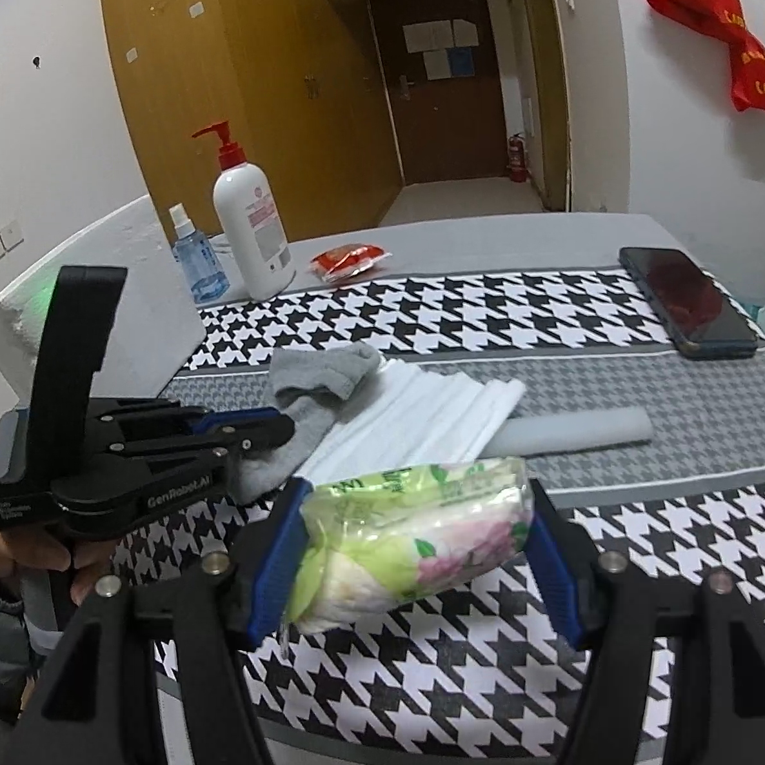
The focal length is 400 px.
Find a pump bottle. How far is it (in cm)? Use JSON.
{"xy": [250, 228], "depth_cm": 35.0}
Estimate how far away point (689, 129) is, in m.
0.815
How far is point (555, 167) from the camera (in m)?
2.277
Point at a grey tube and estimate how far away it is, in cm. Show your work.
Pixel: (580, 433)
Edge pixels: (563, 413), (567, 453)
Size in pixels = √((567 - 563)² + (453 - 413)²) = 40 px
Real size ≈ 2.1 cm
Distance from the camera = focal length × real size / size in pixels = 400 × 2.1 / 40 = 21.0 cm
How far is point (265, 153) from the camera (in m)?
1.265
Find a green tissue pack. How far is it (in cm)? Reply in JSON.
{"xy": [413, 537], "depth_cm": 10.0}
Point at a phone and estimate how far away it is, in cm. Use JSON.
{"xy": [689, 304], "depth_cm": 25.7}
